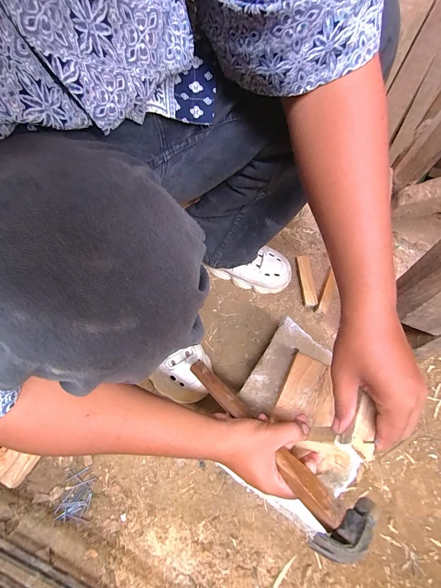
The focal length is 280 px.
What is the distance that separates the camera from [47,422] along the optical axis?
0.786 ft

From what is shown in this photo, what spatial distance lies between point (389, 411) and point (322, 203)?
0.667ft

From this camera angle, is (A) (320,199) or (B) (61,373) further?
(A) (320,199)

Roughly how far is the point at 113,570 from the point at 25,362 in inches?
19.44

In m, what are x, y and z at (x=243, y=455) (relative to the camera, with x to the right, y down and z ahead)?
(0.026, 0.185, 0.316)

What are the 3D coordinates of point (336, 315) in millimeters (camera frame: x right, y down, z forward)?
(252, 46, 596)

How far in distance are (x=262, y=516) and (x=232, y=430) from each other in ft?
0.803

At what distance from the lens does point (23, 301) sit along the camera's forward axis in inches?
4.55

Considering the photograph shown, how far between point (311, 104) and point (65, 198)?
0.770 ft

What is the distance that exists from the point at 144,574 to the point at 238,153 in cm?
62.9

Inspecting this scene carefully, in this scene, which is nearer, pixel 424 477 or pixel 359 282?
pixel 359 282

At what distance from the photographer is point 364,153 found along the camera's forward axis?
0.795ft

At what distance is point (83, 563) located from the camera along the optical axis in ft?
1.397

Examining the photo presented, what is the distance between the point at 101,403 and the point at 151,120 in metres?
0.288

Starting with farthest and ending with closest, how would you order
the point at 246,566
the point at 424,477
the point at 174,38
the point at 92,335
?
the point at 424,477 > the point at 246,566 > the point at 174,38 > the point at 92,335

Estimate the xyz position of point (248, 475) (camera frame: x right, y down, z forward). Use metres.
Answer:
(0.032, 0.210, 0.318)

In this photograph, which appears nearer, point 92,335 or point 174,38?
point 92,335

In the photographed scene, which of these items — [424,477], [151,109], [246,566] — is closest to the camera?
[151,109]

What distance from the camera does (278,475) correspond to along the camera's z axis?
0.330 meters

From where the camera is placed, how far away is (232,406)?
0.384m

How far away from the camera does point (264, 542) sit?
0.439 metres

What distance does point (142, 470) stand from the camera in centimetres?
47.5

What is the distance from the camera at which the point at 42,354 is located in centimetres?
12.8
